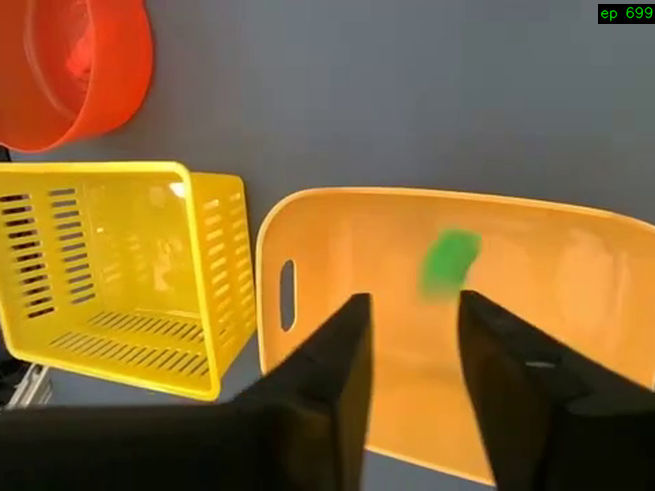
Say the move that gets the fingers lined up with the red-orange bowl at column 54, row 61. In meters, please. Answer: Move 0.201 m left and 0.066 m up.
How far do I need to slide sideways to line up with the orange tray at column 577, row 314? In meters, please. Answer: Close to 0.080 m right.
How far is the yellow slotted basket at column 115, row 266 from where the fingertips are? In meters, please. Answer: Around 0.250 m, I'd say.
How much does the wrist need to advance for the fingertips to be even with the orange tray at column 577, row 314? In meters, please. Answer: I'd say 0.075 m.
